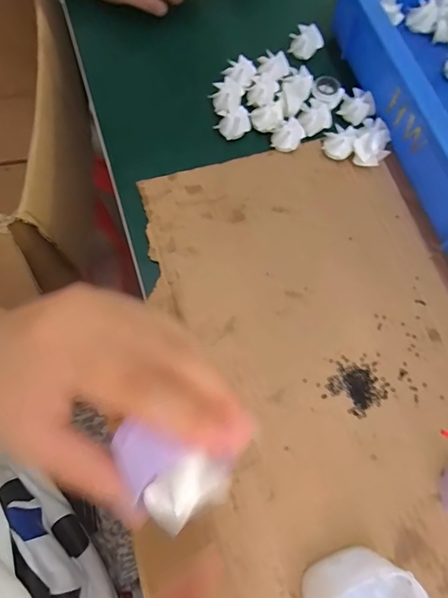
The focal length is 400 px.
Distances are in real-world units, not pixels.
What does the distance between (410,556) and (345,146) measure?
13.17 inches

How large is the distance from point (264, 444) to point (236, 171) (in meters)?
0.246

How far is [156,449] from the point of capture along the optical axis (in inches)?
6.00

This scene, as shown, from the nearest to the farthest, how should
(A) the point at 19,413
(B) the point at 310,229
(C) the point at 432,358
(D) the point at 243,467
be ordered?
(A) the point at 19,413
(D) the point at 243,467
(C) the point at 432,358
(B) the point at 310,229

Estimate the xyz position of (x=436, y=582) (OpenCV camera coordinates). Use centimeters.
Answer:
(14.6, 19.5, 27.7)

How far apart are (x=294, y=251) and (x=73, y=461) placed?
0.251 meters

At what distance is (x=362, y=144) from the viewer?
365 millimetres

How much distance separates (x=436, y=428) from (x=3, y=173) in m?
0.729

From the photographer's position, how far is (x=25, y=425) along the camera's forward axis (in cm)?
17.3

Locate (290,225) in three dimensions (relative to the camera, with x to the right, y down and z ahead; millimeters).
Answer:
(60, -66, 364)

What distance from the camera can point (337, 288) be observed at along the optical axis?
34.6cm

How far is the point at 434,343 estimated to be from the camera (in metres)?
0.333

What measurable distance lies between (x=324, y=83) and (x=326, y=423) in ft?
1.054

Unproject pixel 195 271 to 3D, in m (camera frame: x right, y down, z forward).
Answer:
(-0.025, -0.024, 0.351)

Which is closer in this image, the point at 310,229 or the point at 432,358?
the point at 432,358

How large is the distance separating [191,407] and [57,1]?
19.33 inches

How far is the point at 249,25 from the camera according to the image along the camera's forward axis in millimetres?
520

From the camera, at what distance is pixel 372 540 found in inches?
11.01

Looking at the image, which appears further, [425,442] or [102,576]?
[102,576]

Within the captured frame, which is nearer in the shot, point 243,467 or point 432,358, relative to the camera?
point 243,467

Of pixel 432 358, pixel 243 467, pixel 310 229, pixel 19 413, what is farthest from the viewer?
pixel 310 229

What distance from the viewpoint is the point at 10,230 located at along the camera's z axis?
36.3 centimetres

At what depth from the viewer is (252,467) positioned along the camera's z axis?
0.299m
